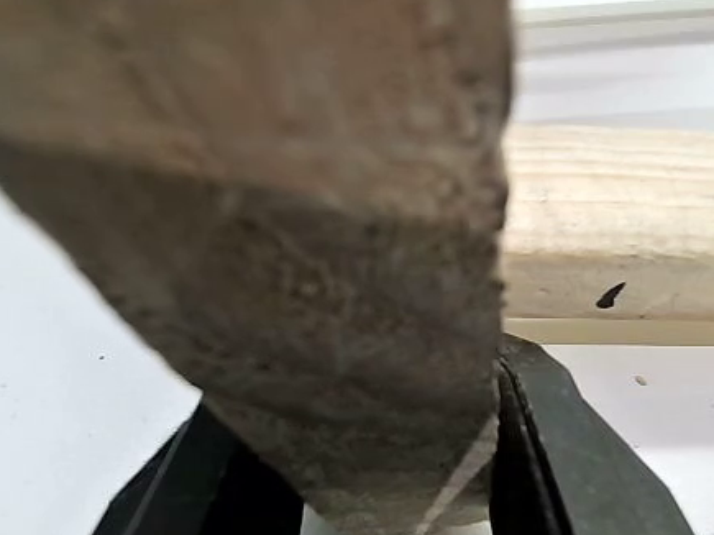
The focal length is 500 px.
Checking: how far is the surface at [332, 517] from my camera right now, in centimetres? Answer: 8.0 cm
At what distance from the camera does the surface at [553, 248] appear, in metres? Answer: 0.090 m
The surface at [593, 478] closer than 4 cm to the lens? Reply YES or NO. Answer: NO
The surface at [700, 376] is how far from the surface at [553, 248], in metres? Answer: 0.048 m
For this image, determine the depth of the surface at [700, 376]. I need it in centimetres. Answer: 10.3 cm
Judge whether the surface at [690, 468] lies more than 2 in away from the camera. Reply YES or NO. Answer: YES
